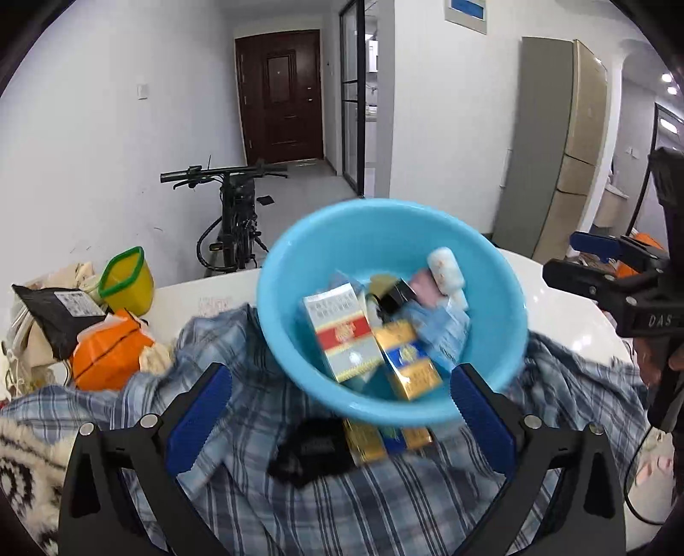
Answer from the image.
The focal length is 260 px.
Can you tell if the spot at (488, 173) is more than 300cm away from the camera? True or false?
false
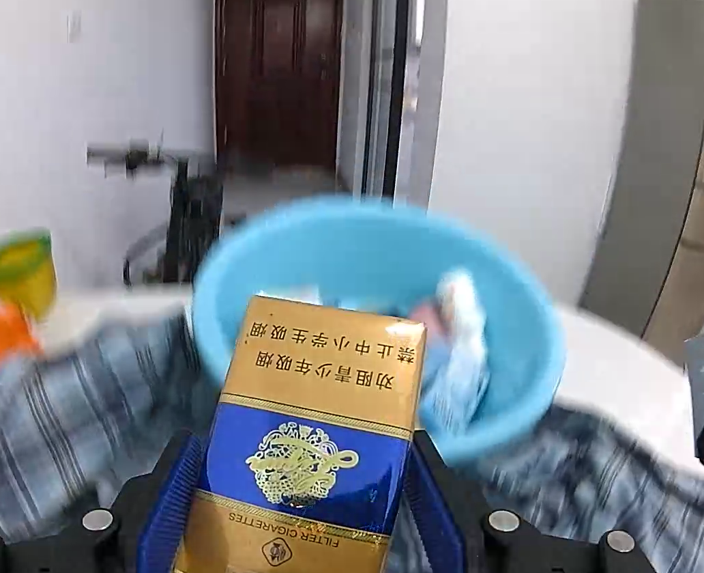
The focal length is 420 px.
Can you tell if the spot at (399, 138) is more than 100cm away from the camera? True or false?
true
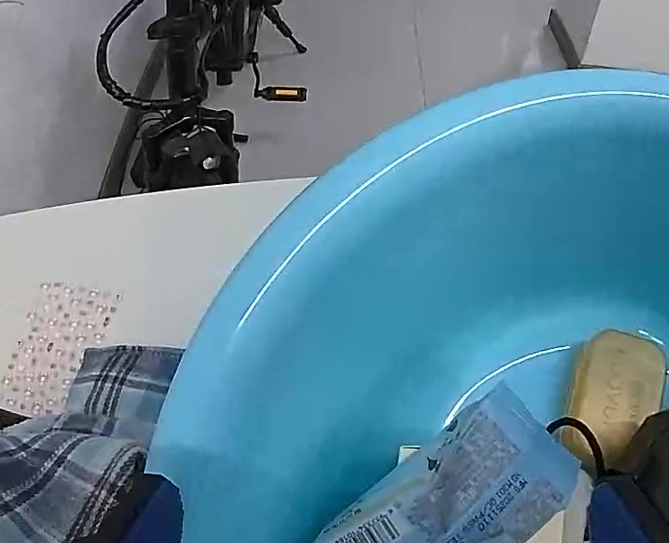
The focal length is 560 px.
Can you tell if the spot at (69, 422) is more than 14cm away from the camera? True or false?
true
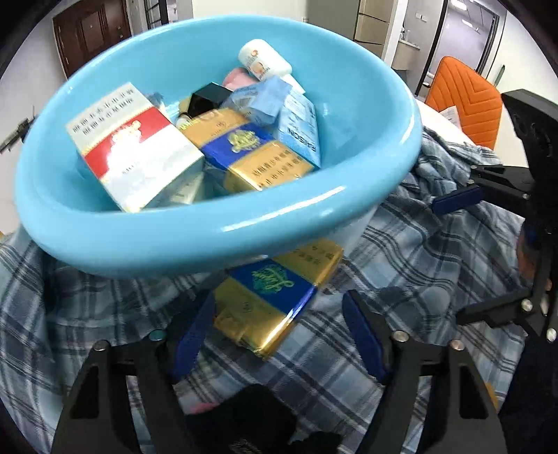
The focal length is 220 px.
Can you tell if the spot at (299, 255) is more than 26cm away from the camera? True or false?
false
